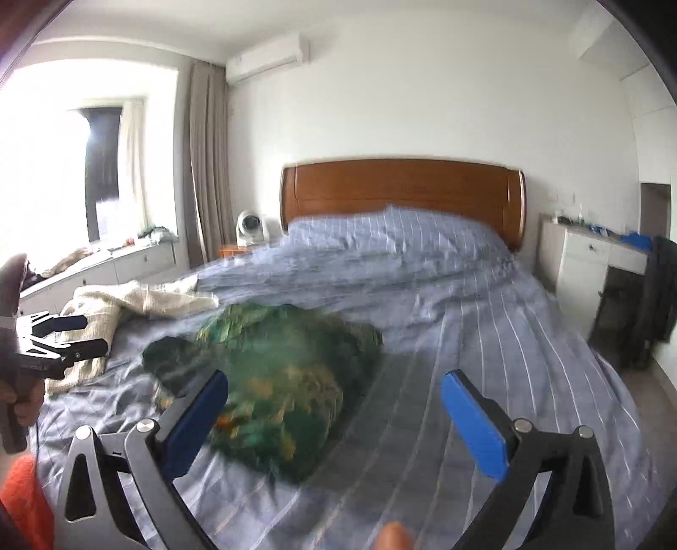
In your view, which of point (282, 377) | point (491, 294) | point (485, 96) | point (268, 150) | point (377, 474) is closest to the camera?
point (377, 474)

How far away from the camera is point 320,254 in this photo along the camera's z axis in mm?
1223

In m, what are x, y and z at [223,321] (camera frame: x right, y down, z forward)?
(-0.165, 0.045, 0.359)

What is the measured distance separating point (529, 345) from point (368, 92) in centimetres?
183.7

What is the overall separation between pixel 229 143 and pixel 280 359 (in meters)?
2.478

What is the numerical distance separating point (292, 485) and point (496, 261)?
3.872 feet

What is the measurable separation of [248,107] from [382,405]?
2516 mm

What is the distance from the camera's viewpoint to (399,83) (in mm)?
1325

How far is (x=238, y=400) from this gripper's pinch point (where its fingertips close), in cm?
16.1

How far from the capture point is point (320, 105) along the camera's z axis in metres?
1.595

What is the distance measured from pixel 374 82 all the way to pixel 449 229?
1214mm

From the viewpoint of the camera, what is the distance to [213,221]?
2132 millimetres

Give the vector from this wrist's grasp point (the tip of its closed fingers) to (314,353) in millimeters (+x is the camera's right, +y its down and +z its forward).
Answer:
(-26, 39, 181)

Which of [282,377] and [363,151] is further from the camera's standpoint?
[363,151]

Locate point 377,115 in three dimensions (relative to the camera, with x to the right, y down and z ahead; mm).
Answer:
(296, -1218, 1484)

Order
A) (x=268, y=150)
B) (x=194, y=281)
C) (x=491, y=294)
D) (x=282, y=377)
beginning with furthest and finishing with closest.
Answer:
(x=268, y=150) > (x=194, y=281) > (x=491, y=294) > (x=282, y=377)

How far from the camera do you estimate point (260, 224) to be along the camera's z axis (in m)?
2.128

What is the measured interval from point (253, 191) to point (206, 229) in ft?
1.805

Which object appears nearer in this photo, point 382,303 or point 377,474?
point 377,474

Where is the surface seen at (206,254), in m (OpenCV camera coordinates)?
(-1.170, -0.333, 2.150)

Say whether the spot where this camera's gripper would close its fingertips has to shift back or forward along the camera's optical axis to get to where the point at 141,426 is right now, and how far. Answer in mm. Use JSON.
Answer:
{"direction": "back", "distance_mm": 75}

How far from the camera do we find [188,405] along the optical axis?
0.072 meters

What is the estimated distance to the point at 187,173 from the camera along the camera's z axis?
1.839 metres

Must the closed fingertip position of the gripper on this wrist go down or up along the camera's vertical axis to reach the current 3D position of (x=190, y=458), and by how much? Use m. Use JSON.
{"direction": "down", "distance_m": 0.018}

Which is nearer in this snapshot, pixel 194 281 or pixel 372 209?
pixel 194 281

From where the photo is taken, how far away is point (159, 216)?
2.003 metres

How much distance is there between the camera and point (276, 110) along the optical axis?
5.716 ft
